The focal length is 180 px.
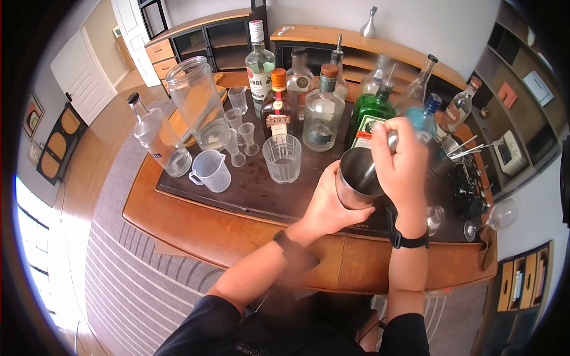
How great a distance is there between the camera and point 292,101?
0.400m

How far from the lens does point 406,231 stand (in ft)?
0.753

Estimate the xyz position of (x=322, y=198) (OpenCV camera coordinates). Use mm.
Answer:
(42, 30, 301)

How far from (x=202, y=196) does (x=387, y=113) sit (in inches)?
19.26

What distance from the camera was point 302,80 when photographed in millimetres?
423

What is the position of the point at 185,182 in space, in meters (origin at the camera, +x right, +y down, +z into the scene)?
(-0.314, 0.006, 0.447)

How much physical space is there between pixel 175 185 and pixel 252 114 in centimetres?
33.0

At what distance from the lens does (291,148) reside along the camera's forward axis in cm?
42.8

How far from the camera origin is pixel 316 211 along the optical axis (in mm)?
299

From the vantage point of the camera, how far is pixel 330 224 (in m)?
0.294

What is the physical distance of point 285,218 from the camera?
0.410 m

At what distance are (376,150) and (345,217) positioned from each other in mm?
131

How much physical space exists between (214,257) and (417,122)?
1.855 feet

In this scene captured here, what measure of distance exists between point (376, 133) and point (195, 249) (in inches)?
17.02

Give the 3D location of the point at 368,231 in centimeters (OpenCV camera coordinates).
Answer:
(16.0, 11.2, 37.5)

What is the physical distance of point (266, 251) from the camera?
1.029ft

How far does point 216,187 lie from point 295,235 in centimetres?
24.3

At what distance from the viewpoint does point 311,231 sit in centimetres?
30.0
